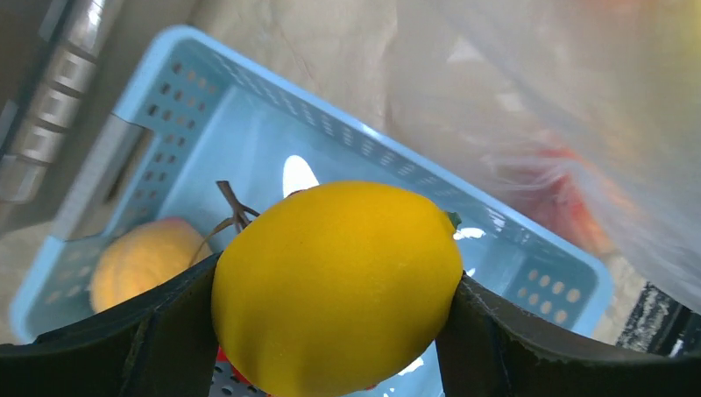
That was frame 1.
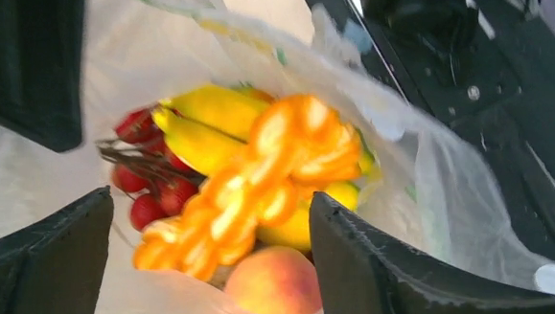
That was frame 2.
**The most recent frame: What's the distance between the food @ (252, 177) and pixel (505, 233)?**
21.6 cm

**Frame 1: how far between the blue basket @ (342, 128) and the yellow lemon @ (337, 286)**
14.7 cm

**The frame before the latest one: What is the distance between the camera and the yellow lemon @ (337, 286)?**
9.8 cm

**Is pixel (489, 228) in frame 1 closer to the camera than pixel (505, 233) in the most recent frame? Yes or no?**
Yes

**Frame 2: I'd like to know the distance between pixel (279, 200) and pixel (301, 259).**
6.5 cm

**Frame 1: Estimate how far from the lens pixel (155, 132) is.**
24.1 cm

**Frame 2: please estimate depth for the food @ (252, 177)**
28.5 cm

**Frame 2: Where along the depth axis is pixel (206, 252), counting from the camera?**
32.1 cm

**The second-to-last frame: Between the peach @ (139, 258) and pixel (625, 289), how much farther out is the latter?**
6.4 cm

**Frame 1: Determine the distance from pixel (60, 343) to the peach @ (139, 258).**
18.4 cm

